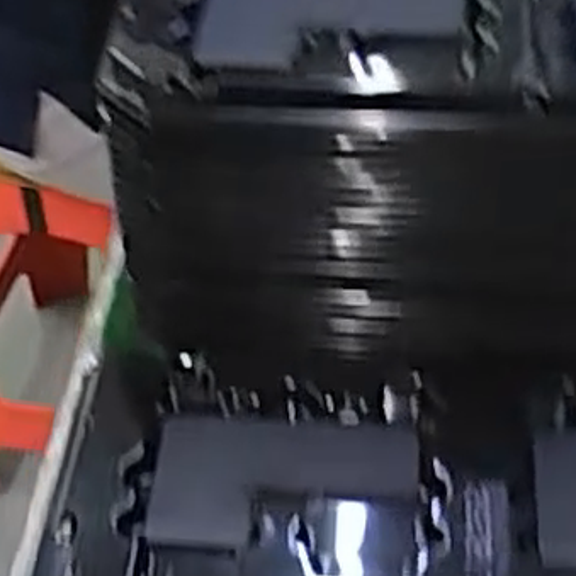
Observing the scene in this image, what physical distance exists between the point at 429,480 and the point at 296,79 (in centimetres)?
14.7

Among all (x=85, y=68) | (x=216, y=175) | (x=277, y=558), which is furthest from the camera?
(x=85, y=68)

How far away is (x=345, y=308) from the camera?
47.2cm

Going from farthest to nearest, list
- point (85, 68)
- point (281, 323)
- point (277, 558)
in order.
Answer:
1. point (85, 68)
2. point (281, 323)
3. point (277, 558)

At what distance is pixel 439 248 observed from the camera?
0.447 meters

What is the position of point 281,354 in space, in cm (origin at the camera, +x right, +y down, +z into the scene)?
(-0.3, 2.8, 49.1)

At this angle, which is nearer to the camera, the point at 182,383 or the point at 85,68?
the point at 182,383

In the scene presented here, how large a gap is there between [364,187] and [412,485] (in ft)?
0.355

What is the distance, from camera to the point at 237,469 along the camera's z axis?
42.7 centimetres

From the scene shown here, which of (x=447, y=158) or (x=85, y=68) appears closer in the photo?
(x=447, y=158)

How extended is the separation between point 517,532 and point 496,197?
0.393ft

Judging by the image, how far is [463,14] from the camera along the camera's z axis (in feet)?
1.477

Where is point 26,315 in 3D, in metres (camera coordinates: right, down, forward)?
(-0.360, 0.038, 1.619)

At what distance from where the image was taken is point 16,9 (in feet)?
2.989

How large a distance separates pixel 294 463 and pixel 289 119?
122mm

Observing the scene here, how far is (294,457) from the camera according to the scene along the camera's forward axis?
16.91 inches

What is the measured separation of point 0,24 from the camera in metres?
0.926

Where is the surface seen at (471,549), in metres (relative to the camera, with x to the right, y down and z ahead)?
(0.062, 0.088, 0.389)

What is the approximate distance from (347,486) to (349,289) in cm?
8.5

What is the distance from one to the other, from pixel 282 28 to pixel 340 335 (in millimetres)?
121

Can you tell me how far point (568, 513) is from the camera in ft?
1.332

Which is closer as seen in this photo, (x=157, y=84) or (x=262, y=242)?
(x=157, y=84)

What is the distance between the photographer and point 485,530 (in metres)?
0.394
